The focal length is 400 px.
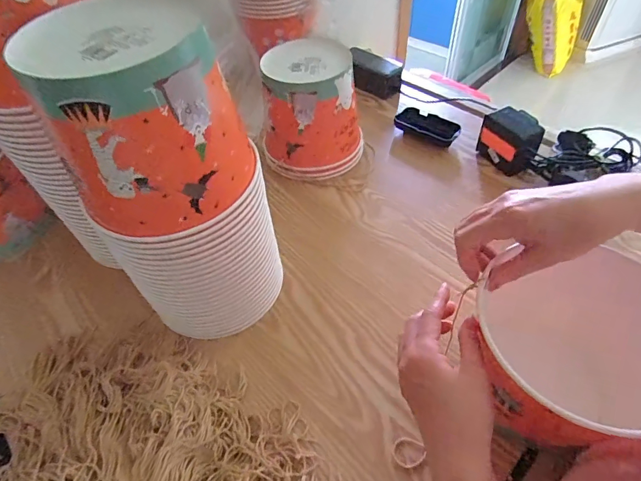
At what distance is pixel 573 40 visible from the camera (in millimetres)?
2041

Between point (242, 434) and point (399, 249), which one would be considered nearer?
point (242, 434)

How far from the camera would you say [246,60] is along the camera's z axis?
2.565 feet

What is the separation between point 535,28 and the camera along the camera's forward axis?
2.036 m

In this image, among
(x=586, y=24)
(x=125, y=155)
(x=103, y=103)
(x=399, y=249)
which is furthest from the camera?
(x=586, y=24)

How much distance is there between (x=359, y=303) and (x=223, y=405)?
19.2 centimetres

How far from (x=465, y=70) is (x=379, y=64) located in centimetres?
175.7

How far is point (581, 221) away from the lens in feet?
0.965

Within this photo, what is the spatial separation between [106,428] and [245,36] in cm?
69.1

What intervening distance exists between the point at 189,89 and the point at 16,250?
45.3 cm

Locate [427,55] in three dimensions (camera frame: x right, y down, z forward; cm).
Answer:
(65.1, -113.0, 241.1)

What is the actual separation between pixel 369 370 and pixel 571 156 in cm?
42.9

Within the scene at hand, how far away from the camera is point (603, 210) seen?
0.292 meters

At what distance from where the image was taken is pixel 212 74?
0.288 metres

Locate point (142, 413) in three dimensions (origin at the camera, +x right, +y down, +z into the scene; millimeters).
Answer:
(-169, 163, 374)

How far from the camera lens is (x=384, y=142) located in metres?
0.689

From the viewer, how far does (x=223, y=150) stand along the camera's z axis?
0.316 metres

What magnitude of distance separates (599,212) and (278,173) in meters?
0.447

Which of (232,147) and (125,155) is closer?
(125,155)

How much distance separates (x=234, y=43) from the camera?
769 mm

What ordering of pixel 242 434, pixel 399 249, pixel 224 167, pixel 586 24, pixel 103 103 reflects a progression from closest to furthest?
pixel 103 103, pixel 224 167, pixel 242 434, pixel 399 249, pixel 586 24

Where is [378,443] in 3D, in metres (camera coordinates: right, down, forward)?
(0.056, 0.197, 0.384)
